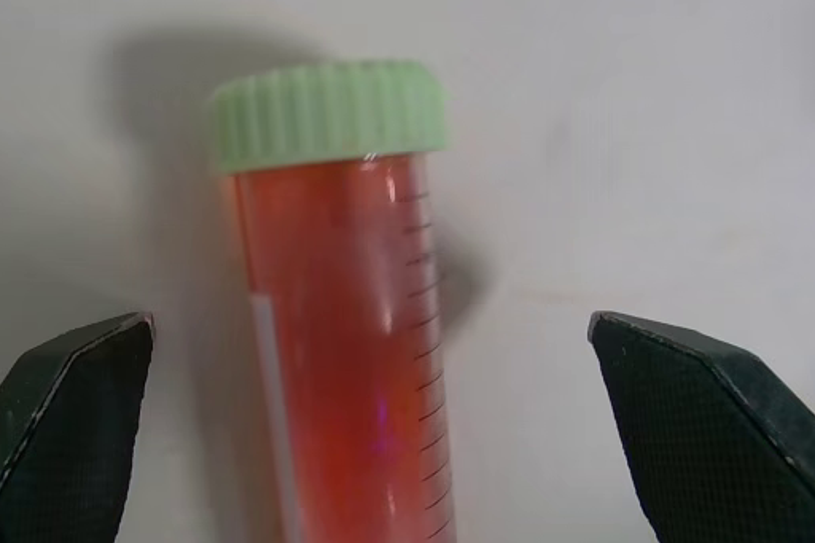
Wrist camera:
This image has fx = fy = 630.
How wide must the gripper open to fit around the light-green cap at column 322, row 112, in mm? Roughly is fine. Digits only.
14

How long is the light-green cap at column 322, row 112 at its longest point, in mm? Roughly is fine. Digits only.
39

